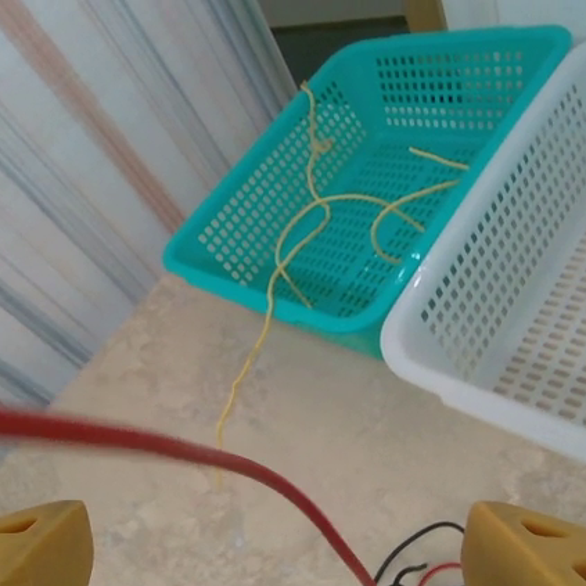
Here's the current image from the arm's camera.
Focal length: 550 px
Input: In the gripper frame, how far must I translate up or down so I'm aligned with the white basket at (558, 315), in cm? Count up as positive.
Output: -10.6
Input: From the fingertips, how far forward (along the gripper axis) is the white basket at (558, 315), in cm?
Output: 31.3
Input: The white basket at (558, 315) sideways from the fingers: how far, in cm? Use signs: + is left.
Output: -21.5
